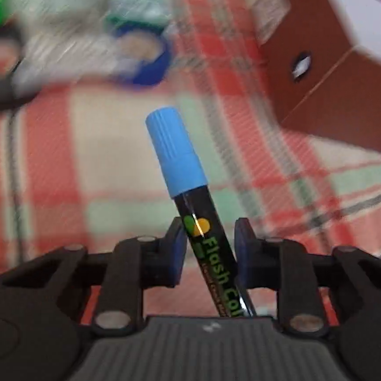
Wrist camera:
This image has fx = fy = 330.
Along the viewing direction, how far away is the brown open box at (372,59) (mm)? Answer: It's 195 millimetres away.
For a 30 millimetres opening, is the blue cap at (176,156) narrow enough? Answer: Yes
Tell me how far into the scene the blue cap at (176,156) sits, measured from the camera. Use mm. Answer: The camera is 126 millimetres from the blue cap at (176,156).
